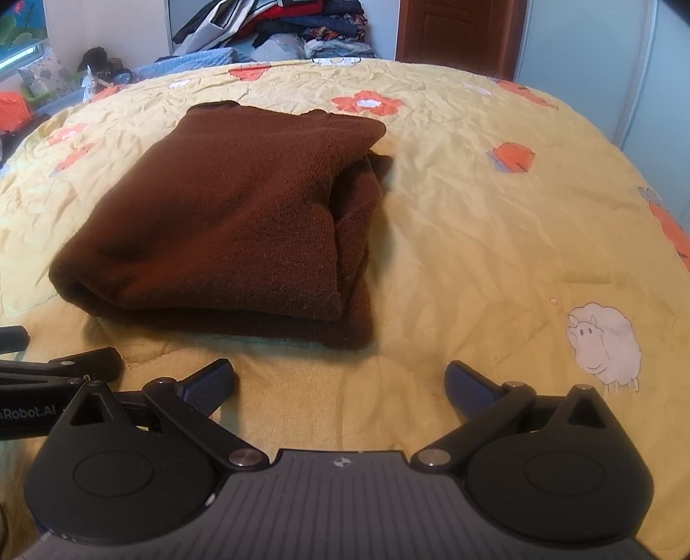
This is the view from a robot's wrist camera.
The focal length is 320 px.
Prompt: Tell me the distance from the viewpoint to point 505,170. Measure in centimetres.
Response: The distance between the lens and point 505,170 is 28.6 centimetres.

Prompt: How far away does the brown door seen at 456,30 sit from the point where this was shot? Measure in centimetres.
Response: The estimated depth of the brown door seen at 456,30 from the camera is 180.7 centimetres.

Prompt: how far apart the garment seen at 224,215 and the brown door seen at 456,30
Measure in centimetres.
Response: A string stretched from the garment seen at 224,215 to the brown door seen at 456,30 would measure 275.7 centimetres.

